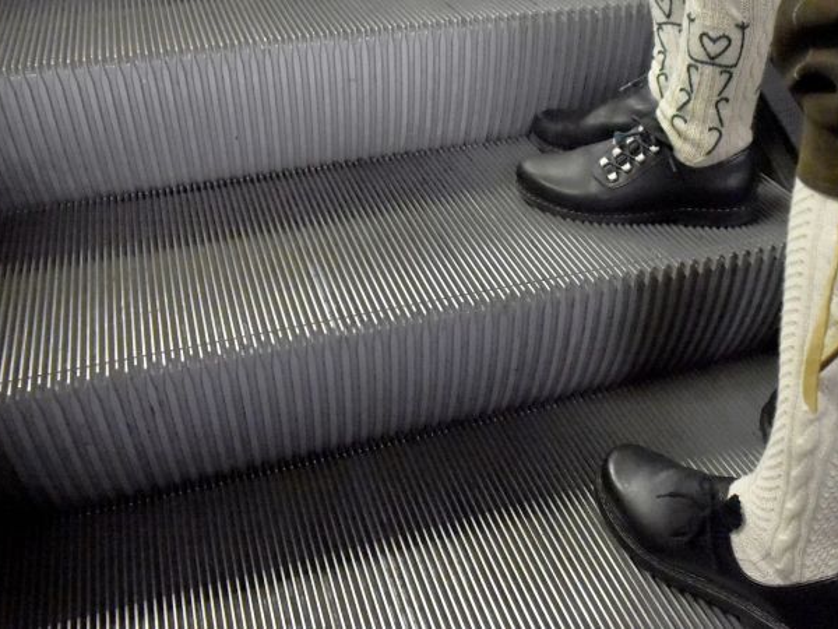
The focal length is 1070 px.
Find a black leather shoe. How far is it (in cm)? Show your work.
Position in the image: (637, 183)
Edges: (520, 175), (752, 189)
Apparent size = √((752 - 520)² + (189 - 175)²) = 232 px
Actual size ≈ 28.4 cm
Distance = focal length × actual size / apparent size = 1070 × 28.4 / 232 = 131.0 cm
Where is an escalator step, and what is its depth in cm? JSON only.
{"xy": [310, 315], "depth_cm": 117.0}
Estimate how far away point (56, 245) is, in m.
1.28
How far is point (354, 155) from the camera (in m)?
1.47
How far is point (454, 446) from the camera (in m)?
1.29
